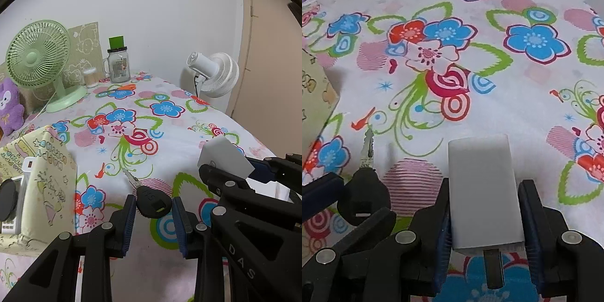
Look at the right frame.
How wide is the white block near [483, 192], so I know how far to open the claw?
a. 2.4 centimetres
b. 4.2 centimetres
a
